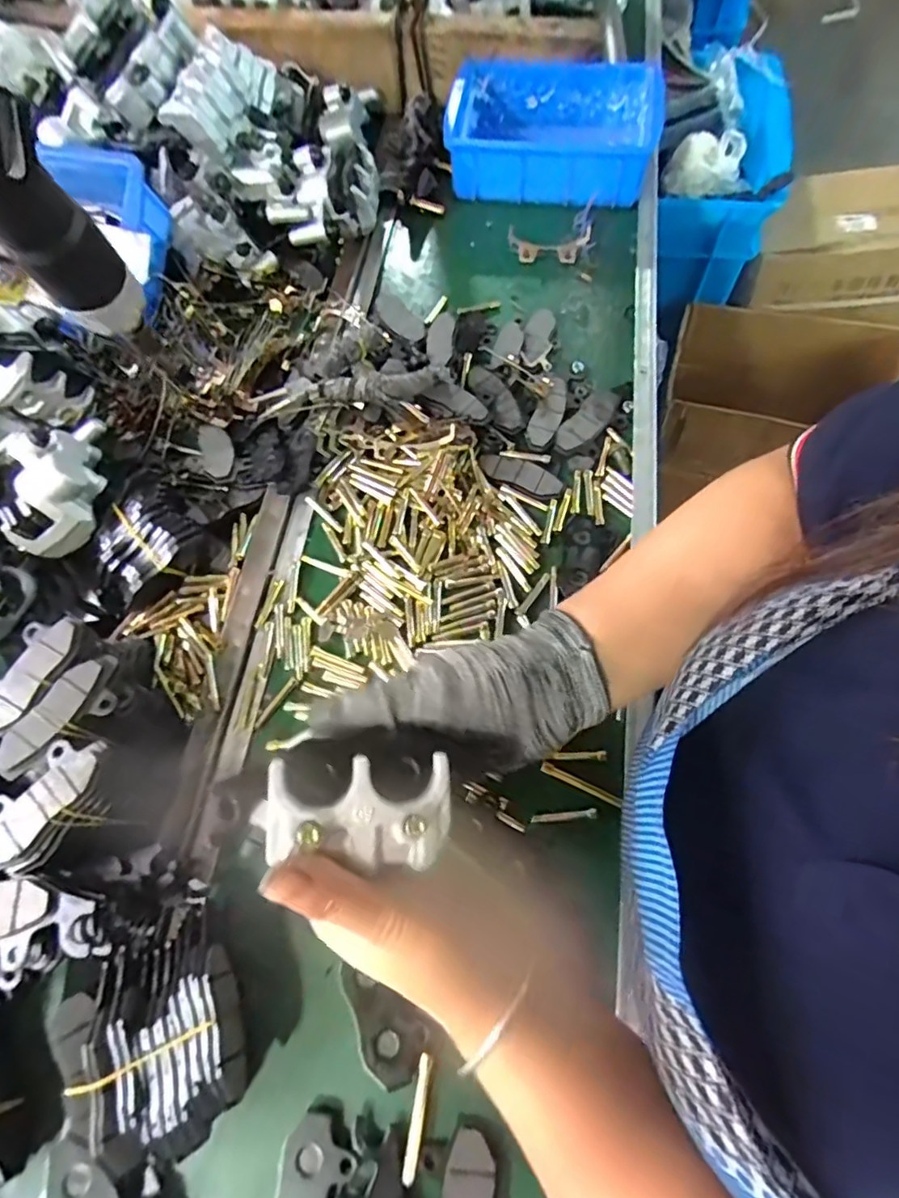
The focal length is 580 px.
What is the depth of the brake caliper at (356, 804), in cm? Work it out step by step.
Edges: (254, 812), (451, 821)
True size ≈ 8.1 cm
Apparent size = √((451 - 254)² + (821 - 812)²) = 197 px
Distance from the camera = focal length · true size / apparent size = 580 · 8.1 / 197 = 23.8 cm
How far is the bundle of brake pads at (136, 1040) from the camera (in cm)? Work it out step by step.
Edges: (169, 907), (169, 1164)
True size ≈ 13.9 cm
Apparent size = 1164 - 907 = 257 px
Distance from the camera = focal length · true size / apparent size = 580 · 13.9 / 257 = 31.4 cm
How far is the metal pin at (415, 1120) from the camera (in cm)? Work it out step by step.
Edges: (429, 1054), (406, 1188)
True size ≈ 7.3 cm
Apparent size = √((429 - 406)² + (1188 - 1054)²) = 136 px
Distance from the camera = focal length · true size / apparent size = 580 · 7.3 / 136 = 31.1 cm
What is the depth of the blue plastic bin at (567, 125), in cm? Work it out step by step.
Edges: (442, 129), (661, 136)
True size ≈ 22.9 cm
Apparent size = √((661 - 442)² + (136 - 129)²) = 219 px
Distance from the camera = focal length · true size / apparent size = 580 · 22.9 / 219 = 60.6 cm
